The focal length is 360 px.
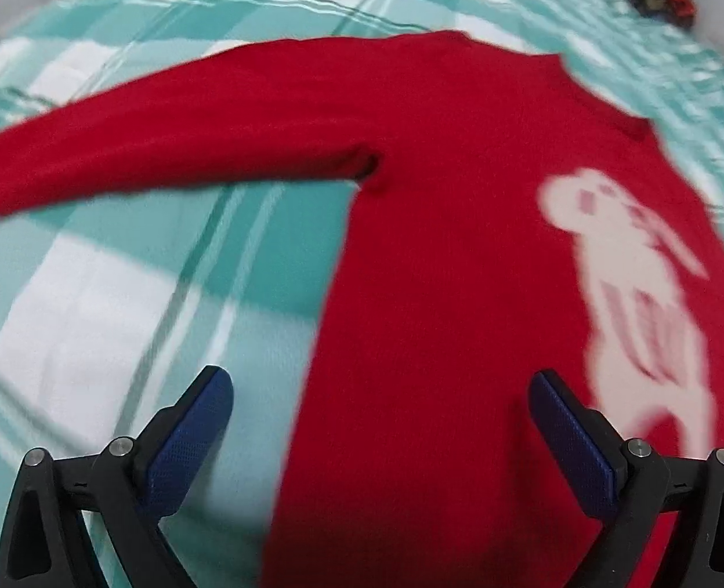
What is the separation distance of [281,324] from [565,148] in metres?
0.215

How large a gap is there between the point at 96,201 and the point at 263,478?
5.55 inches

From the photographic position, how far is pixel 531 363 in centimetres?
12.6

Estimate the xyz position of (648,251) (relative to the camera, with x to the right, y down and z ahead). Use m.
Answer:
(0.188, -0.024, 0.179)

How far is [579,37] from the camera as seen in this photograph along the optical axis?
1.192 ft

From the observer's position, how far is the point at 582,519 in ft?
0.328

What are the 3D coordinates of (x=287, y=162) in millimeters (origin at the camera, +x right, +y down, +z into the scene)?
(-33, -57, 148)

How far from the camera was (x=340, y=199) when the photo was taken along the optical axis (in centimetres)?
15.1

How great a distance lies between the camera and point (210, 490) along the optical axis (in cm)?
9.4

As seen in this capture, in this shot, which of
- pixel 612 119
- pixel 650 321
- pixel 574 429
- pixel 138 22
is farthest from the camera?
pixel 612 119

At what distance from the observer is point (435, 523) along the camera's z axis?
9.7 cm

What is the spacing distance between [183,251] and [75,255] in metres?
0.055

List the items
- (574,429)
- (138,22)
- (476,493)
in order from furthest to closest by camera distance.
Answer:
1. (138,22)
2. (476,493)
3. (574,429)

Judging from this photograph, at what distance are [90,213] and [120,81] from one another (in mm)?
122

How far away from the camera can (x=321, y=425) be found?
10.8 cm

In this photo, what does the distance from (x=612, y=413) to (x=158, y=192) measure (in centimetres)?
22.4

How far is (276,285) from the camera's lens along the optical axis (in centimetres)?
12.9

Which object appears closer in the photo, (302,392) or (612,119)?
(302,392)

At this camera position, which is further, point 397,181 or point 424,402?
point 397,181

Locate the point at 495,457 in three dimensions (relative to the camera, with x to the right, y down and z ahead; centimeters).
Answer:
(4.5, 5.7, 10.9)

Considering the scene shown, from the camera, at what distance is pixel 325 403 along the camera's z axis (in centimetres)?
11.1

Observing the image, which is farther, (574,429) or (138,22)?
(138,22)

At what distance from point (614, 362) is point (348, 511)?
129 millimetres
